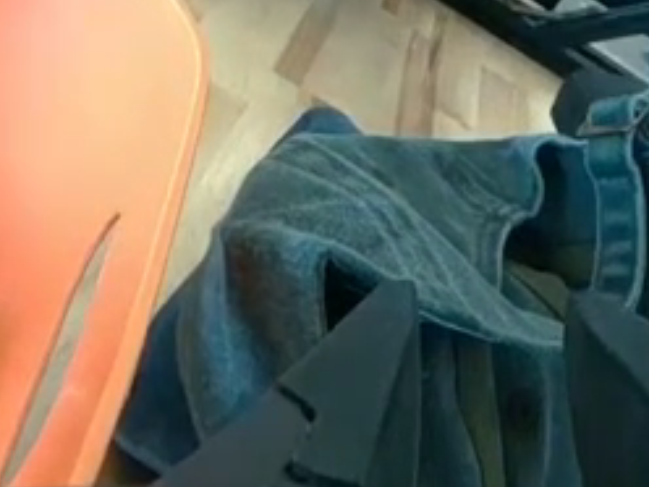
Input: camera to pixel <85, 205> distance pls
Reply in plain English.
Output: Pixel <85, 205> appears at a camera distance of 203mm.
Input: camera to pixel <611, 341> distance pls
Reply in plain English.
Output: Pixel <611, 341> appears at a camera distance of 87mm.
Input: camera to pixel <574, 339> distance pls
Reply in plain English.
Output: Pixel <574, 339> appears at a camera distance of 98mm.
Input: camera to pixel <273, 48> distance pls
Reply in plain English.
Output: Pixel <273, 48> appears at a camera distance of 466mm.
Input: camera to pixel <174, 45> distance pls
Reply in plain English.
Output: Pixel <174, 45> appears at a camera distance of 187mm.
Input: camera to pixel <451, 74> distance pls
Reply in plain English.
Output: Pixel <451, 74> appears at a camera distance of 568mm.
